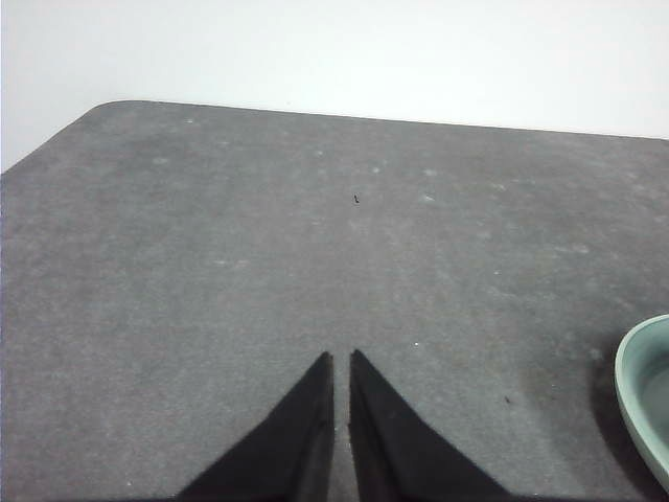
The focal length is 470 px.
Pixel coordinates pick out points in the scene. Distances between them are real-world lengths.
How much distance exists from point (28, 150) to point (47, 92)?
9.6cm

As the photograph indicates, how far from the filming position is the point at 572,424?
0.265m

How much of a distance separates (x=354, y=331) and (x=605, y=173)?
46.7 centimetres

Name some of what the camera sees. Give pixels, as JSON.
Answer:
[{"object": "green plate", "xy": [636, 388]}]

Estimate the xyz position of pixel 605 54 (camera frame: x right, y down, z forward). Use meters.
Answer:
(0.374, -0.280, 0.677)

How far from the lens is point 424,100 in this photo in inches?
27.46

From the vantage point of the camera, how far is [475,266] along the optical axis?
39.5 cm

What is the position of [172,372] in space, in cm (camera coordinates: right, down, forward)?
(-9.6, 6.8, 26.9)

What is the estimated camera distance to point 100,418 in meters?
0.240

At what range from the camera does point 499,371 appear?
294 mm

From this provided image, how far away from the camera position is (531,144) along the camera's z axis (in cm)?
67.8

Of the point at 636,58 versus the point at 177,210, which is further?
the point at 636,58

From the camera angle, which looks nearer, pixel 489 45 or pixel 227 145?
pixel 227 145

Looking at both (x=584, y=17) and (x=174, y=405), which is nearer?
(x=174, y=405)

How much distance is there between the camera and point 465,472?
0.072m

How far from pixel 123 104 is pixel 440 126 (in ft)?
1.497

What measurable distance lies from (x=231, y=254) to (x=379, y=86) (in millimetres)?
415

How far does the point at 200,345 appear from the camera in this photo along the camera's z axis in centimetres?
28.8
